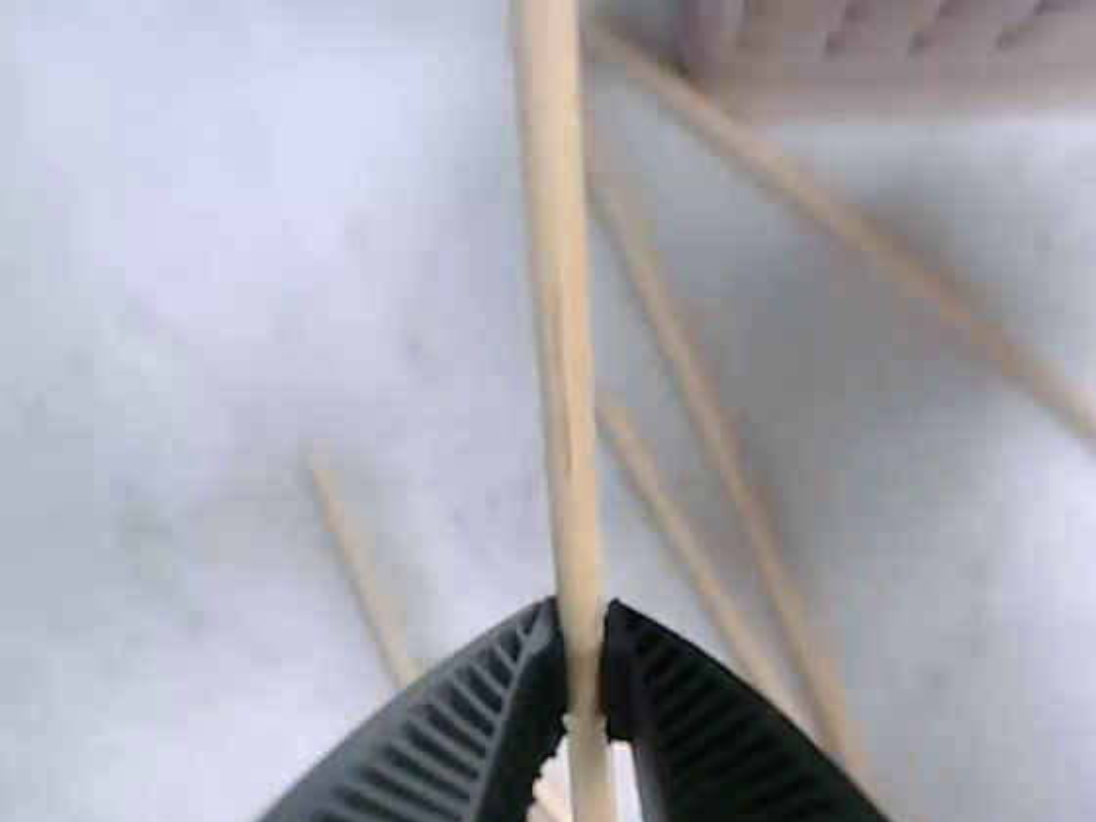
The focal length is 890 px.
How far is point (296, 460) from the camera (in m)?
0.20
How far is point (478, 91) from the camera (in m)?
0.18
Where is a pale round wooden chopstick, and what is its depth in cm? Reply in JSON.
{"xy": [611, 196], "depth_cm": 18.6}
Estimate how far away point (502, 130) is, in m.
0.18
